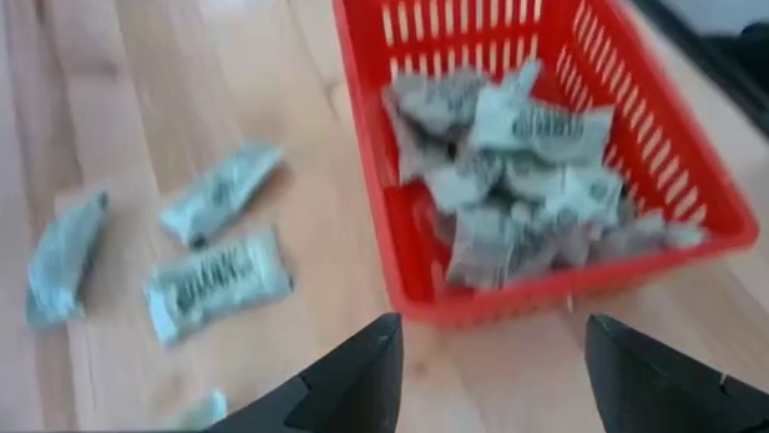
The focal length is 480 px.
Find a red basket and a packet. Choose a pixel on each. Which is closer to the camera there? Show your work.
Red basket: at (416, 25), depth ~ 21.3 cm
Packet: at (59, 262), depth ~ 18.7 cm
Comparison: 18.7 < 21.3
Closer: packet
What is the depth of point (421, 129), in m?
0.217
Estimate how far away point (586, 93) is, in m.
0.215
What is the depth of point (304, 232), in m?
0.207
